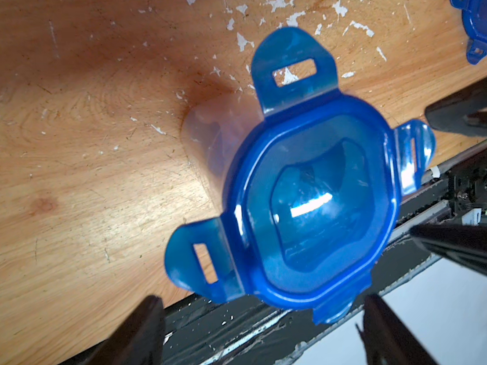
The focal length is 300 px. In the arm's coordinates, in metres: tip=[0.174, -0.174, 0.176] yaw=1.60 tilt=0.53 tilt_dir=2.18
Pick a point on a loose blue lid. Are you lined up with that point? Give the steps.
Loose blue lid: pixel (482, 4)
Spot straight below the gripper: (244, 280)
Offset right in the picture ≈ 0.364 m
Offset up in the picture ≈ 0.152 m
Picture right, in the arm's axes = (cos(yaw), sin(yaw)) = (cos(1.60), sin(1.60)) = (-0.029, 1.000)
Picture up, in the arm's axes = (-sin(yaw), cos(yaw)) = (-1.000, -0.029)
Move = offset right × picture right + offset up × picture up = 0.364 × (-0.029, 1.000) + 0.152 × (-1.000, -0.029) = (-0.163, 0.360) m
Target = tip + move = (0.174, -0.174) + (-0.163, 0.360) = (0.011, 0.186) m
Distance to move = √((-0.163)² + 0.360²) = 0.395 m
Lined up (within 0.02 m)? 0.395 ≥ 0.02, so no
